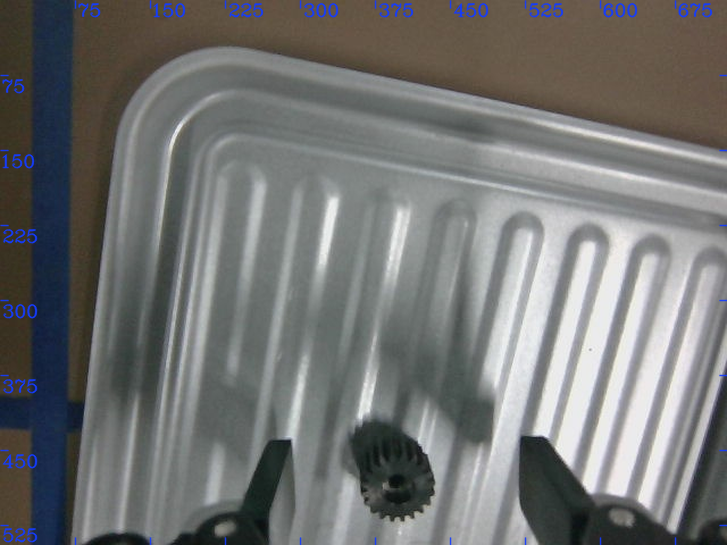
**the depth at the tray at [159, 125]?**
0.136 m

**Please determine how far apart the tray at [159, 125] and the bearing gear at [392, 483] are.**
0.116 m

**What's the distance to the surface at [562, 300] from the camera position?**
0.157 m

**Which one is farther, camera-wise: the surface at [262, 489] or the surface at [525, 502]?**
The surface at [525, 502]

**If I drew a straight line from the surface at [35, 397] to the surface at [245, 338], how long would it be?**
0.062 m

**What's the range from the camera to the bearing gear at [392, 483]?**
0.151 m

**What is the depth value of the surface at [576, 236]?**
0.154 m

